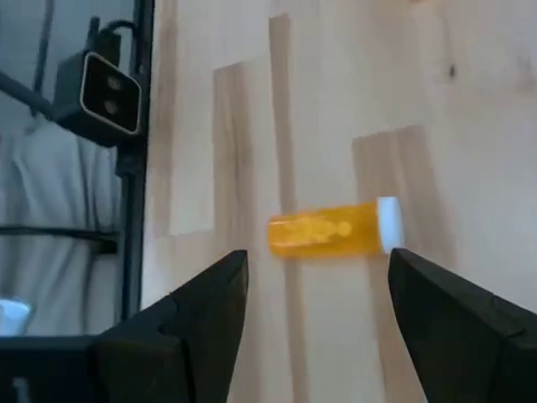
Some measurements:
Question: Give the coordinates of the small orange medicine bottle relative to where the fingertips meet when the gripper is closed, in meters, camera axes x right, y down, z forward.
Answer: [0.020, -0.005, 0.064]

